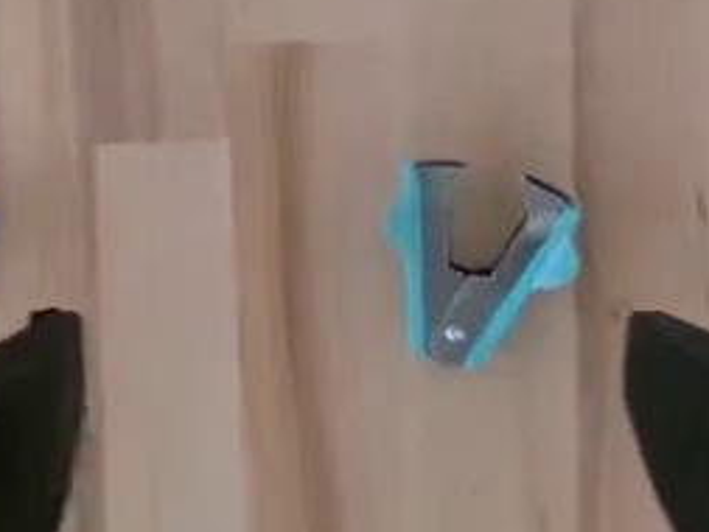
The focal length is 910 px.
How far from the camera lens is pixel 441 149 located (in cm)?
24.7

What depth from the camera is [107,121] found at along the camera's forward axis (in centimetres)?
25.7

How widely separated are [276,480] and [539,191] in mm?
113

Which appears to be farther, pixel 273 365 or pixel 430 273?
pixel 273 365

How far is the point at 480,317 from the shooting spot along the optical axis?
0.24 meters

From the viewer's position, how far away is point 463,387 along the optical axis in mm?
256

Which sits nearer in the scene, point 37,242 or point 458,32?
point 458,32

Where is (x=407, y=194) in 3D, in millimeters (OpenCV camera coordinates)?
(13, -18, 232)

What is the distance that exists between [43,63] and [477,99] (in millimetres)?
126

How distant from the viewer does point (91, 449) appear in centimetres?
27.4

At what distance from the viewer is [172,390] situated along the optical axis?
26.7 cm

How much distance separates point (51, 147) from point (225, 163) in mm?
53

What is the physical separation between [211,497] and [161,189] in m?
0.09

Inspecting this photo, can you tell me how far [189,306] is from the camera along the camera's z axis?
26.3cm

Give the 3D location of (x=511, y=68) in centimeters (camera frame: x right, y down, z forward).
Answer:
(4.1, -5.3, 24.1)

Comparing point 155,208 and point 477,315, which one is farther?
point 155,208

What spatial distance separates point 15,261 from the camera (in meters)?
0.27

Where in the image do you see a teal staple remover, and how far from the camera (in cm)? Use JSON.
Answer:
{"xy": [455, 329], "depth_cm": 24.0}
